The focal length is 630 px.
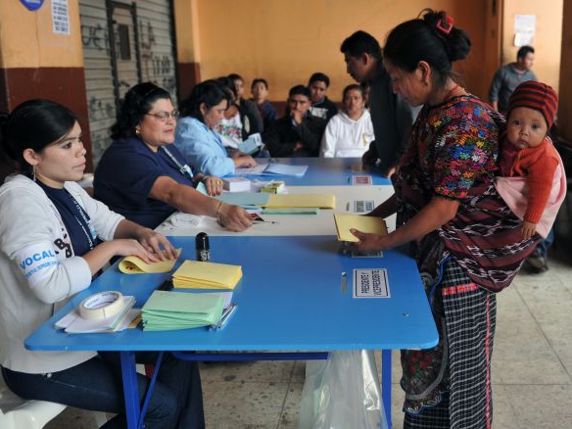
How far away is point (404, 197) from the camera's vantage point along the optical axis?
201cm

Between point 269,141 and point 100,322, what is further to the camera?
point 269,141

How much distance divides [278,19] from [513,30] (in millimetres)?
3042

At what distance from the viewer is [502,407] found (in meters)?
2.67

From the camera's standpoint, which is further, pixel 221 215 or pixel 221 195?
pixel 221 195

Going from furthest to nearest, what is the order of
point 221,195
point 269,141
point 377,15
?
point 377,15, point 269,141, point 221,195

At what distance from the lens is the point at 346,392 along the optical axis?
1986 mm

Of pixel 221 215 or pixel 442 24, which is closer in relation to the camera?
pixel 442 24

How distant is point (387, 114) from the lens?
3448mm

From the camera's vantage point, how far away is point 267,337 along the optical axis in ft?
4.91

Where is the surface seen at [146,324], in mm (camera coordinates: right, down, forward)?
(-340, 269, 1546)

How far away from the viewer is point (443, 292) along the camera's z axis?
6.31ft

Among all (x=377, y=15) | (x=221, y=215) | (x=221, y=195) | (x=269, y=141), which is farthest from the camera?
(x=377, y=15)

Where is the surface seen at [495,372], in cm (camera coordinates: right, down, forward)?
(98, 74, 296)

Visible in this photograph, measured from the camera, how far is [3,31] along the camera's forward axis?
11.9 ft

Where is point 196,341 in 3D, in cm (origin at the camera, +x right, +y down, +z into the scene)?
(-21, 30, 149)

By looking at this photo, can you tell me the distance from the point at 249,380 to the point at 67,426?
819 mm

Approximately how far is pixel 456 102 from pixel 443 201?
28cm

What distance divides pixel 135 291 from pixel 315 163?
2.53 meters

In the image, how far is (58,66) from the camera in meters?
4.27

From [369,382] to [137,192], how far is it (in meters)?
1.23

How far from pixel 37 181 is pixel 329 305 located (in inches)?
36.4

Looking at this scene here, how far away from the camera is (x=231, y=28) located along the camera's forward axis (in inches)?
344
